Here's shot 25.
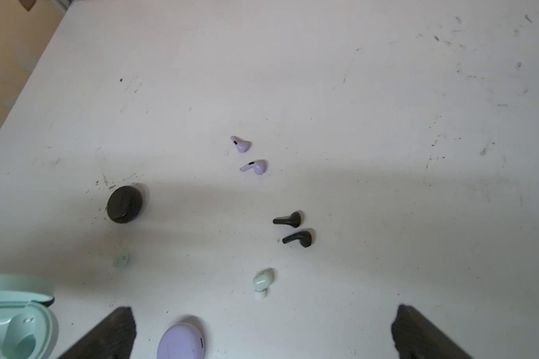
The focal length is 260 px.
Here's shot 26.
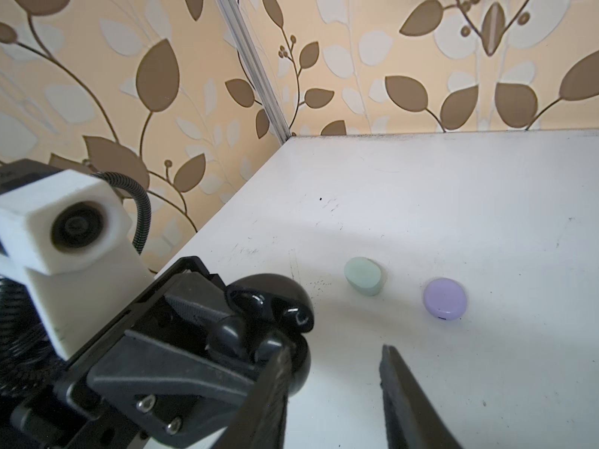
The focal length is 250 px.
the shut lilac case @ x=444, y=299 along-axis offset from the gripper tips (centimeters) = 17
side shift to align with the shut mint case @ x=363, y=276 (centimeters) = right: 4
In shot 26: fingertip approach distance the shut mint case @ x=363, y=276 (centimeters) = 22
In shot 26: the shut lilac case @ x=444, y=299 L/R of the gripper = right
